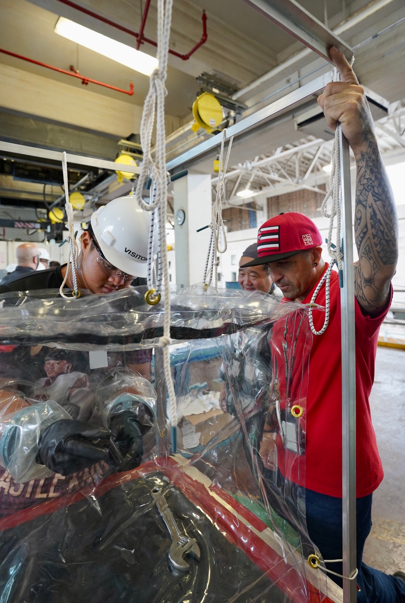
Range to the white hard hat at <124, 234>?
1.083 metres
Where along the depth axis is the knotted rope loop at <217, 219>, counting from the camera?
1.079 metres
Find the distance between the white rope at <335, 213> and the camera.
0.728 metres
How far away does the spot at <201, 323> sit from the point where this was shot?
0.727 metres
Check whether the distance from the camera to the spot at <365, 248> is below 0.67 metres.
nope
